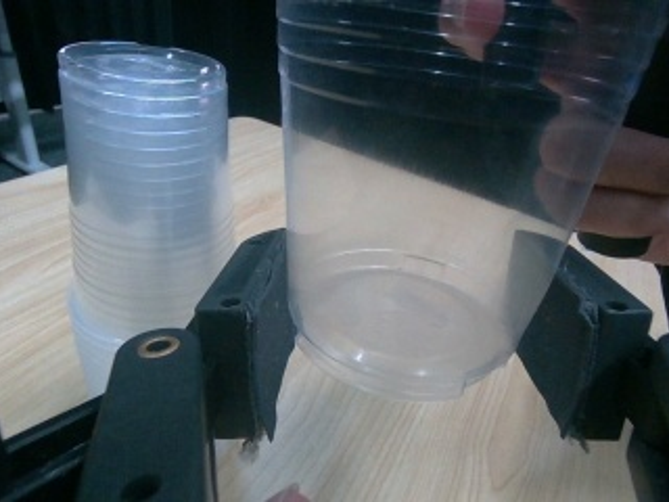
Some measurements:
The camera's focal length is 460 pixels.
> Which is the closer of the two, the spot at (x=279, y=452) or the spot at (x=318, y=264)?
spot at (x=318, y=264)
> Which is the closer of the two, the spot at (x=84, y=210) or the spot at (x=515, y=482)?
spot at (x=84, y=210)
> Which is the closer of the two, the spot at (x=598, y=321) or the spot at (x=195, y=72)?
spot at (x=598, y=321)
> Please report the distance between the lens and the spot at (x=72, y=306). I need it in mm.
178
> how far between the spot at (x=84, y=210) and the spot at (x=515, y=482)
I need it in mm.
245
